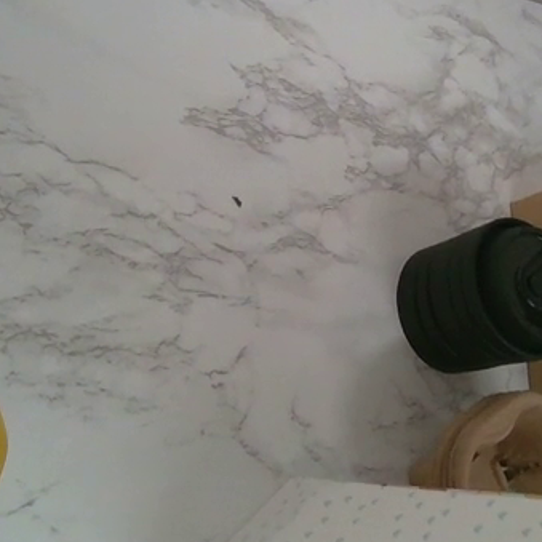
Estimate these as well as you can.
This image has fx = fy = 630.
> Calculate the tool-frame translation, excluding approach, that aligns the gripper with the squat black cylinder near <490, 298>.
Right by 9.8 cm; down by 14.0 cm
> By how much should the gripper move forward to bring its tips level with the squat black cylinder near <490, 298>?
Approx. 22.7 cm
